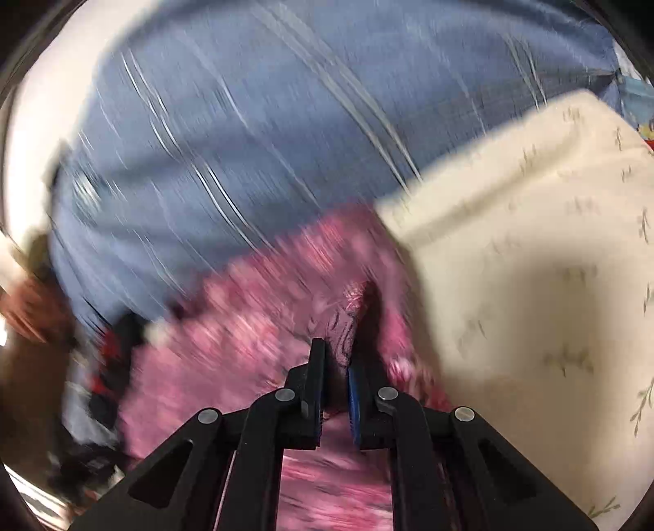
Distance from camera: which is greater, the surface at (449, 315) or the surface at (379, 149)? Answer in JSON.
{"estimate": "surface at (379, 149)"}
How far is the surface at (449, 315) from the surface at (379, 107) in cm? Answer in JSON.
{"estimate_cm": 14.9}
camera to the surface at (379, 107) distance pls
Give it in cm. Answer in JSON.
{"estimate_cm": 15.1}
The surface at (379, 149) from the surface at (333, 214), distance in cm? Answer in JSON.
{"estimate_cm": 6.6}
